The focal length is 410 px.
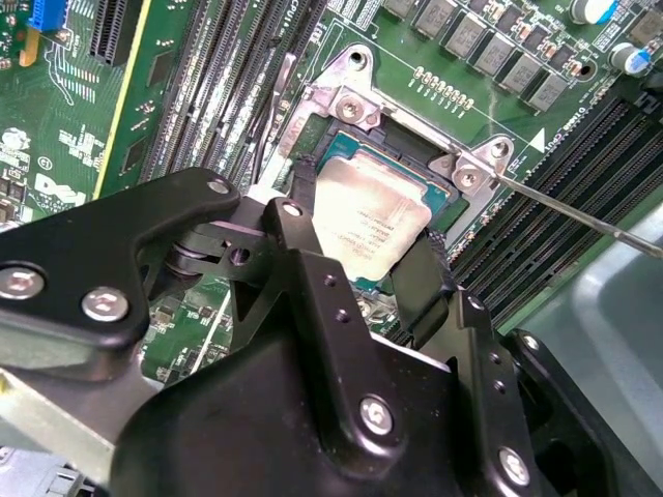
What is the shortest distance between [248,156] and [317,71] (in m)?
0.037

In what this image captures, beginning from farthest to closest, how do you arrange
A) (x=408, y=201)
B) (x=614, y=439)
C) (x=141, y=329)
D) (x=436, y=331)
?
(x=408, y=201) > (x=436, y=331) > (x=614, y=439) > (x=141, y=329)

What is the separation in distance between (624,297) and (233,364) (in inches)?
5.77

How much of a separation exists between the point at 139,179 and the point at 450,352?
0.119m

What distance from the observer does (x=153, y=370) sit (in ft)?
0.704

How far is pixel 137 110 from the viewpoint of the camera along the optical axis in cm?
11.4

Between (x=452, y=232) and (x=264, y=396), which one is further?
(x=452, y=232)

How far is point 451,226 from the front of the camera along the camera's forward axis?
0.509ft

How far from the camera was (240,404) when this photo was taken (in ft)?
0.198

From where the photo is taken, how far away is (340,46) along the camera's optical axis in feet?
0.405

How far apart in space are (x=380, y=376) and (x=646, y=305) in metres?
0.122

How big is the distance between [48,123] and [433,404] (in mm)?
153

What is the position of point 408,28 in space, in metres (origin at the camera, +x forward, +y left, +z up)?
(0.120, -0.023, 0.064)

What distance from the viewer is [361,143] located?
135mm

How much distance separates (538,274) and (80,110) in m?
0.180

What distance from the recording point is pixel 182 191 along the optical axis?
9.5 cm

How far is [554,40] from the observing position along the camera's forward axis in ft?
0.392

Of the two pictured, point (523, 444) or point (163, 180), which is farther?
point (163, 180)

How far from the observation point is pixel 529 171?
0.467 feet

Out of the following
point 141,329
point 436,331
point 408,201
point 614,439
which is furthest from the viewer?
point 408,201

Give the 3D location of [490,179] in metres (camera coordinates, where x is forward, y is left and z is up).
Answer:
(0.142, -0.056, 0.023)

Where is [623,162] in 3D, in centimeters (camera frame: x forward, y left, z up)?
(13.6, -9.8, 2.8)

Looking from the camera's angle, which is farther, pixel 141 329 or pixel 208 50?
pixel 208 50
